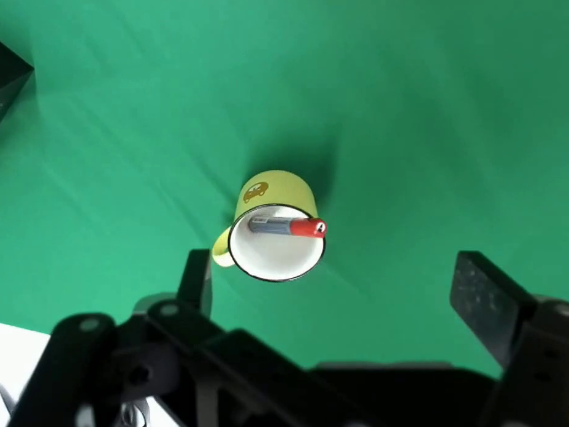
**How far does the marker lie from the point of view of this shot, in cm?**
43.8 centimeters

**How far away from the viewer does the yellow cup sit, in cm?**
45.0 centimeters

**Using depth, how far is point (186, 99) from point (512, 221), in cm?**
38.7 centimeters

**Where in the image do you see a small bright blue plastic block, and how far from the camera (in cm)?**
Not in this picture

